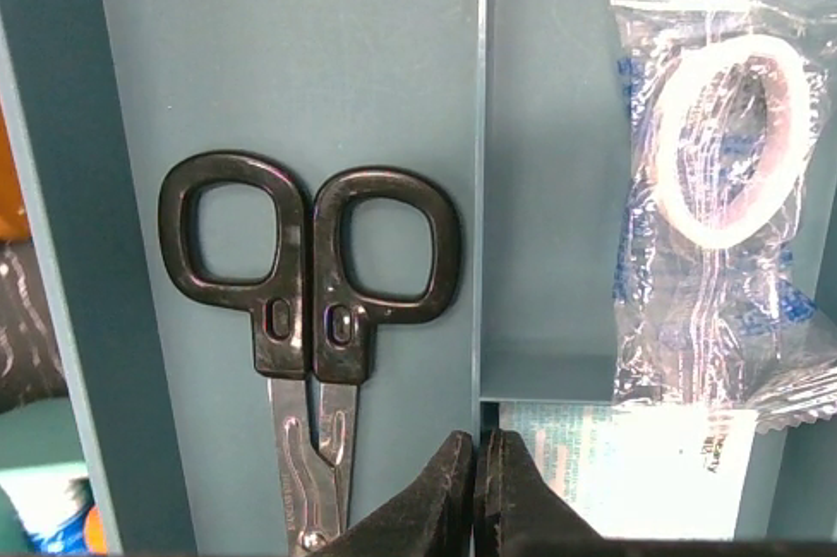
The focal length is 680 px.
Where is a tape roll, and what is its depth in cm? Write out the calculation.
Location: (767, 55)
Edge pixels: (733, 38), (733, 245)
Size in pixels = 245 - 38 = 207 px
Physical size: about 3.6 cm
Depth = focal length * physical size / size in pixels = 680 * 3.6 / 207 = 11.8 cm
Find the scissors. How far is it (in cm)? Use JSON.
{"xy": [314, 321], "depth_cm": 14.4}
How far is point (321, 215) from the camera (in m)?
0.14
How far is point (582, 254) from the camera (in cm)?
13.9
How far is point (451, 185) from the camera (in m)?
0.14
